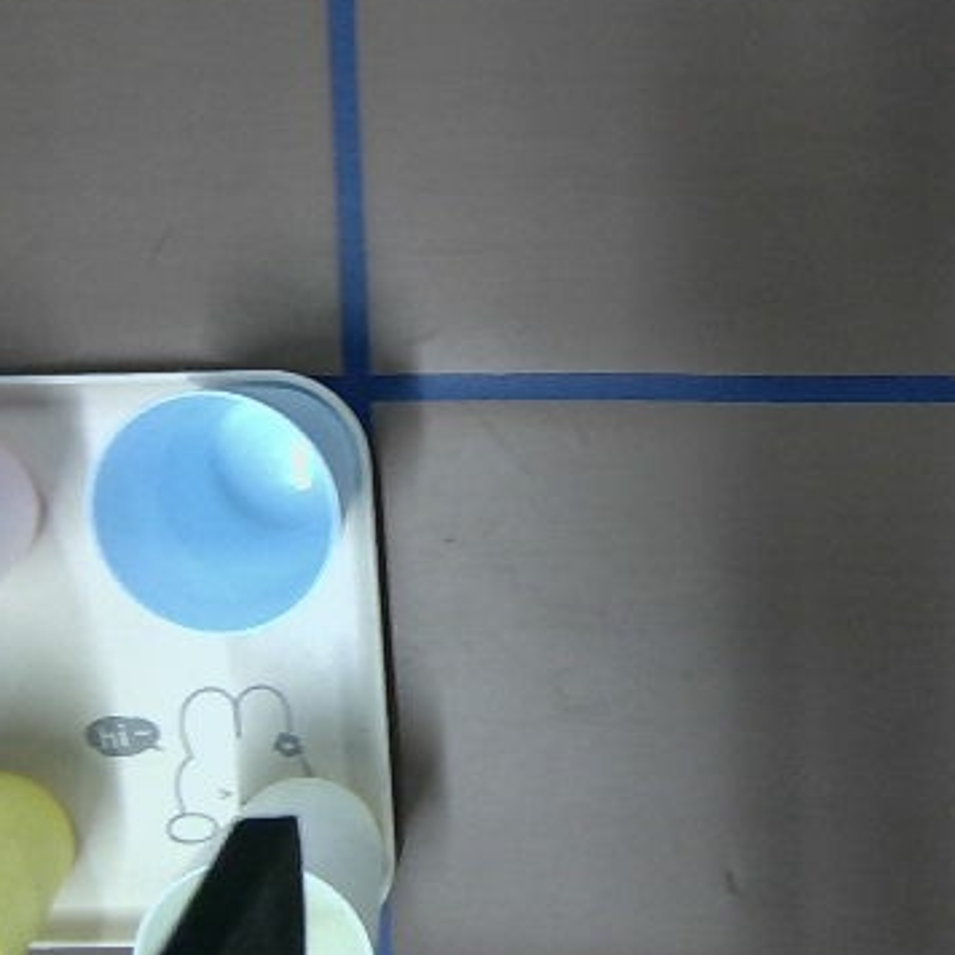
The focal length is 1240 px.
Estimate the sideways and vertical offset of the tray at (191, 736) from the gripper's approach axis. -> The alignment correction needed for the tray at (191, 736) in the gripper frame is 6.7 in to the left and 4.3 in down.
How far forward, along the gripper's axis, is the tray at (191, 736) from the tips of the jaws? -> Counting only the direction the gripper points, the tray at (191, 736) is ahead of the jaw tips by 12.0 in.
